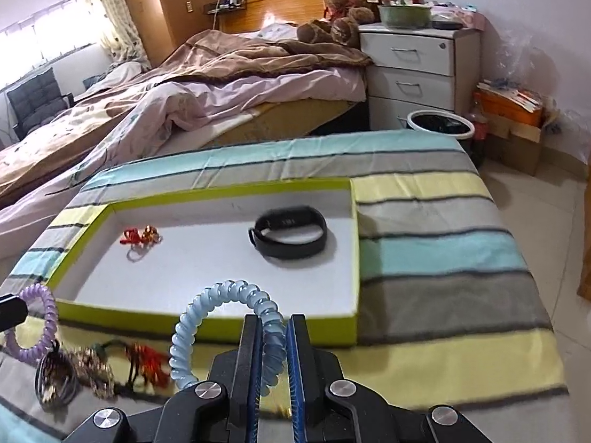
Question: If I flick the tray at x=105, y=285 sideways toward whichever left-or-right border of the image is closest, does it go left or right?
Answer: left

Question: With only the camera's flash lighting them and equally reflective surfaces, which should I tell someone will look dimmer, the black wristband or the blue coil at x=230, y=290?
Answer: the black wristband

